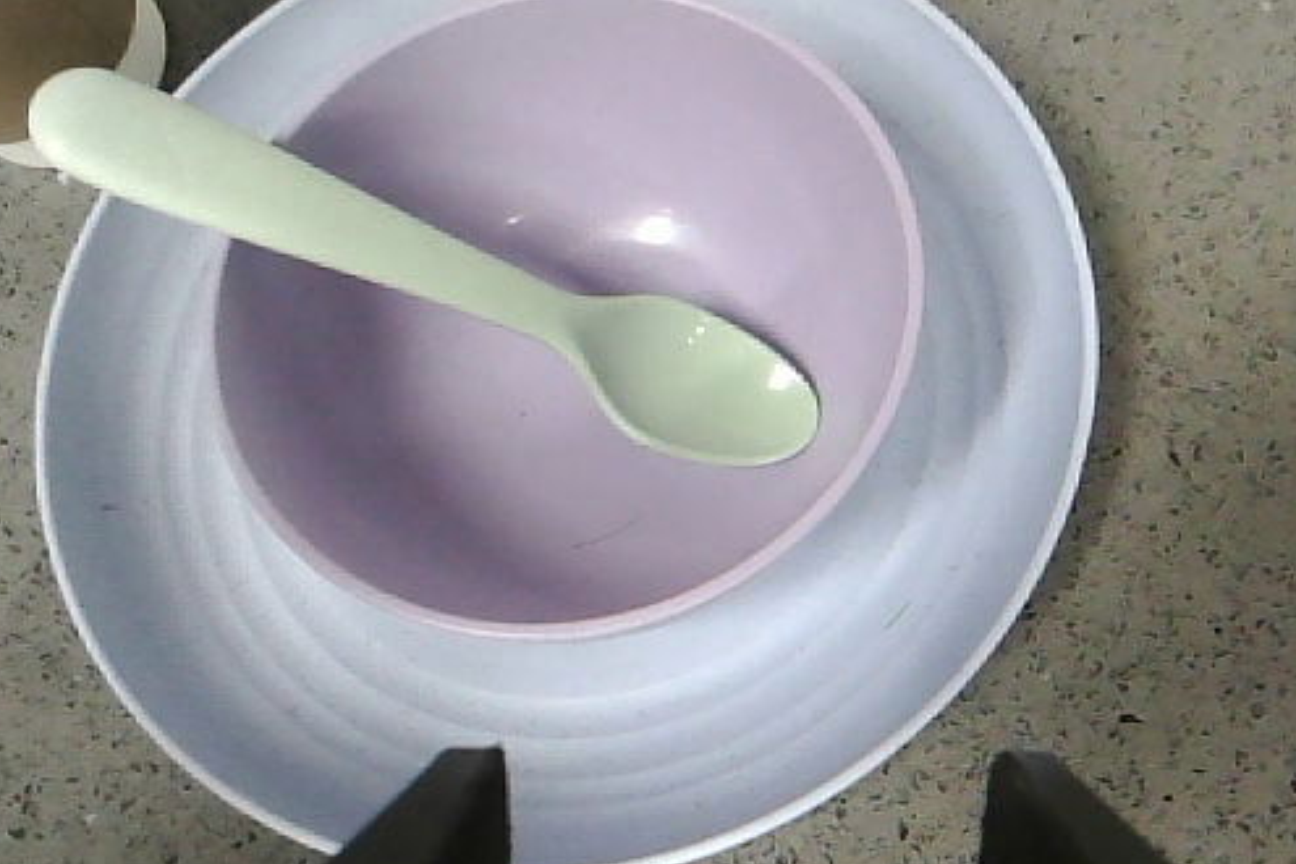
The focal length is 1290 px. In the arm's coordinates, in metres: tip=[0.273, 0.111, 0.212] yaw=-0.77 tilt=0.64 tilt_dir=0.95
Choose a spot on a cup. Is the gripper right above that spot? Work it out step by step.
Cup: at (17, 11)
Where the gripper would land: (818, 860)
Error right in the image ≈ -0.176 m
Error up in the image ≈ 0.179 m
Image right, in the arm's axes = (cos(yaw), sin(yaw)) = (cos(-0.77), sin(-0.77)) = (0.718, -0.696)
Image up, in the arm's axes = (-sin(yaw), cos(yaw)) = (0.696, 0.718)
Move = error right × image right + error up × image up = -0.176 × (0.718, -0.696) + 0.179 × (0.696, 0.718) = (-0.002, 0.251) m
Target = tip + move = (0.273, 0.111) + (-0.002, 0.251) = (0.271, 0.362) m
Distance to move = √((-0.002)² + 0.251²) = 0.251 m
Lined up (within 0.02 m)? 0.251 ≥ 0.02, so no
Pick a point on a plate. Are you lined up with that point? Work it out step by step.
Plate: at (663, 744)
Where the gripper would land: (818, 860)
Error right in the image ≈ -0.029 m
Error up in the image ≈ 0.021 m
Image right, in the arm's axes = (cos(yaw), sin(yaw)) = (cos(-0.77), sin(-0.77)) = (0.718, -0.696)
Image up, in the arm's axes = (-sin(yaw), cos(yaw)) = (0.696, 0.718)
Move = error right × image right + error up × image up = -0.029 × (0.718, -0.696) + 0.021 × (0.696, 0.718) = (-0.006, 0.035) m
Target = tip + move = (0.273, 0.111) + (-0.006, 0.035) = (0.267, 0.146) m
Distance to move = √((-0.006)² + 0.035²) = 0.036 m
Lined up (within 0.02 m)? 0.036 ≥ 0.02, so no
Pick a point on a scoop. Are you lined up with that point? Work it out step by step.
Scoop: at (692, 386)
Where the gripper would land: (818, 860)
Error right in the image ≈ -0.026 m
Error up in the image ≈ 0.096 m
Image right, in the arm's axes = (cos(yaw), sin(yaw)) = (cos(-0.77), sin(-0.77)) = (0.718, -0.696)
Image up, in the arm's axes = (-sin(yaw), cos(yaw)) = (0.696, 0.718)
Move = error right × image right + error up × image up = -0.026 × (0.718, -0.696) + 0.096 × (0.696, 0.718) = (0.048, 0.087) m
Target = tip + move = (0.273, 0.111) + (0.048, 0.087) = (0.321, 0.198) m
Distance to move = √(0.048² + 0.087²) = 0.099 m
Lined up (within 0.02 m)? 0.099 ≥ 0.02, so no
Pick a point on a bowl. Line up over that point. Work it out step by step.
Bowl: at (624, 142)
Where the gripper would land: (818, 860)
Error right in the image ≈ -0.043 m
Error up in the image ≈ 0.152 m
Image right, in the arm's axes = (cos(yaw), sin(yaw)) = (cos(-0.77), sin(-0.77)) = (0.718, -0.696)
Image up, in the arm's axes = (-sin(yaw), cos(yaw)) = (0.696, 0.718)
Move = error right × image right + error up × image up = -0.043 × (0.718, -0.696) + 0.152 × (0.696, 0.718) = (0.075, 0.139) m
Target = tip + move = (0.273, 0.111) + (0.075, 0.139) = (0.348, 0.250) m
Distance to move = √(0.075² + 0.139²) = 0.158 m
Already lined up (within 0.02 m)? 0.158 ≥ 0.02, so no
